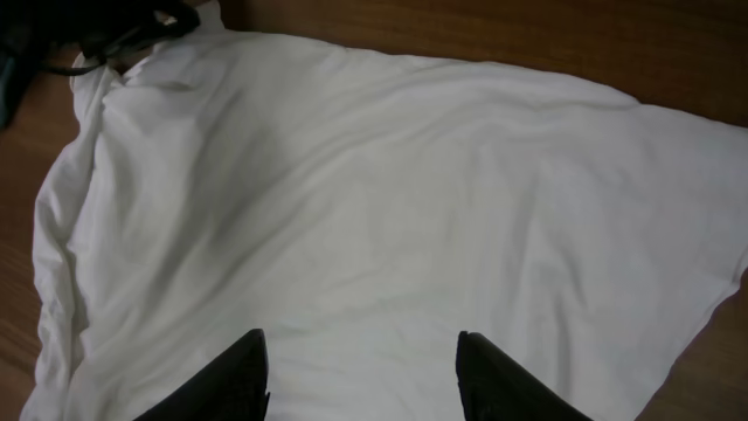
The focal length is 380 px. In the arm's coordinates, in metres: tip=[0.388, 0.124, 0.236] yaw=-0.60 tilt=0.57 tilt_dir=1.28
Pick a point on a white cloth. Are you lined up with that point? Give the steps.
White cloth: at (367, 202)
Going straight down, the gripper lands at: (425, 279)
Gap right in the picture ≈ -0.053 m
Gap up in the picture ≈ 0.069 m
Picture right, in the arm's axes = (cos(yaw), sin(yaw)) = (cos(-0.60), sin(-0.60)) = (0.825, -0.565)
Picture up, in the arm's axes = (-sin(yaw), cos(yaw)) = (0.565, 0.825)
Move = gap right * picture right + gap up * picture up = -0.053 * (0.825, -0.565) + 0.069 * (0.565, 0.825) = (-0.005, 0.087) m
New position = tip + move = (0.388, 0.124) + (-0.005, 0.087) = (0.383, 0.211) m
Length of the move = sqrt((-0.005)^2 + 0.087^2) = 0.087 m
Lined up (within 0.02 m)? 0.087 >= 0.02, so no
